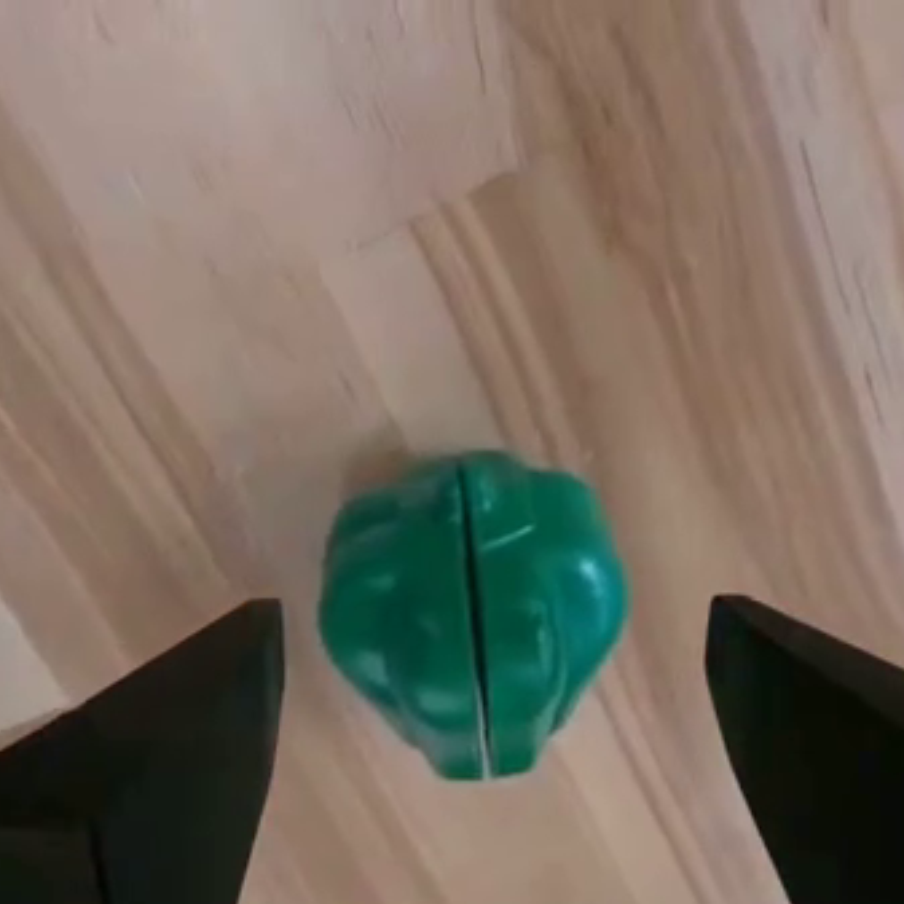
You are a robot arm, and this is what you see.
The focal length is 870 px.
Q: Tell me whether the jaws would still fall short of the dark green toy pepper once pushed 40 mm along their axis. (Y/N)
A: N
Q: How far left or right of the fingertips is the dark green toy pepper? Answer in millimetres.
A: left 3 mm
